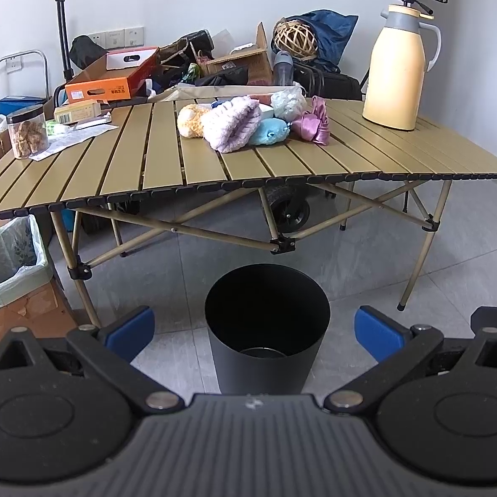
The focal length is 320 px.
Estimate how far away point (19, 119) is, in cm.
45.9
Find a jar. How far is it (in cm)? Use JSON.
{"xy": [27, 133], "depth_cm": 48.3}
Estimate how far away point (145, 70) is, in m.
0.90
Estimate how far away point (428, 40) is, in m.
1.87
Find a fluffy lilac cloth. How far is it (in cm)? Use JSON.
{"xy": [231, 124], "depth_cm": 46.0}
